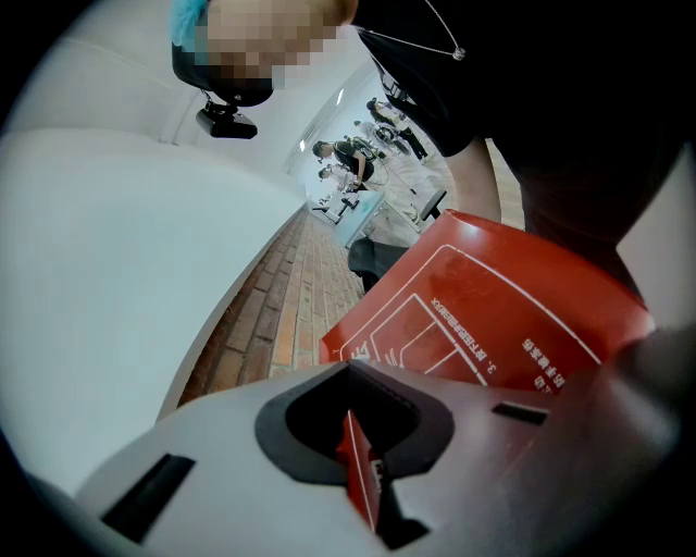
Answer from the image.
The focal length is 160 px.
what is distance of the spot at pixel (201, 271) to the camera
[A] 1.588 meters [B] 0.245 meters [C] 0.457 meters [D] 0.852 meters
B
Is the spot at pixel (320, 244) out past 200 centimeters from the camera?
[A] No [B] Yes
A
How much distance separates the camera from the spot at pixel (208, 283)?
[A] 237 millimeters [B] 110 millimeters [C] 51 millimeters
A
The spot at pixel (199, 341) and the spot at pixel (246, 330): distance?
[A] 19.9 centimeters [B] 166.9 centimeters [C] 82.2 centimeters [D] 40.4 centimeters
A
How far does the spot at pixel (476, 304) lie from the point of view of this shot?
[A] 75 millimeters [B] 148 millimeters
A
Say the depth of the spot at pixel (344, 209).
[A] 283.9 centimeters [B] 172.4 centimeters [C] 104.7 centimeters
A
